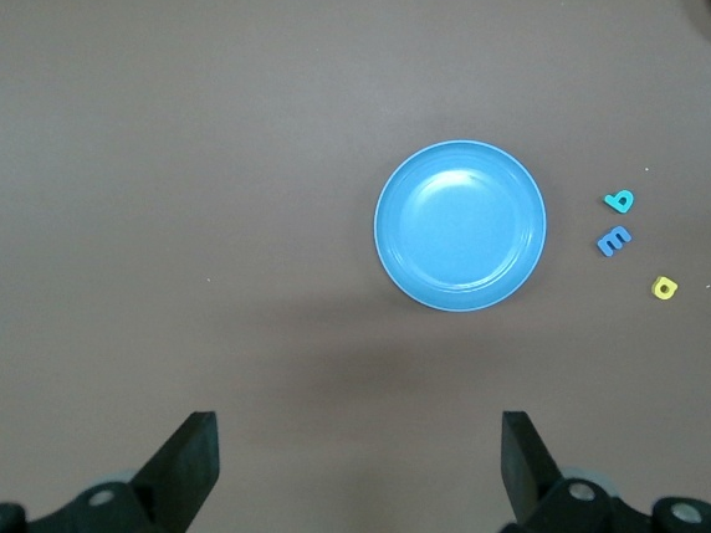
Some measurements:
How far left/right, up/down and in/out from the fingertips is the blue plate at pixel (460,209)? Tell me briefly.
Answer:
Go 0.090 meters right, 0.063 meters up and 0.410 meters forward.
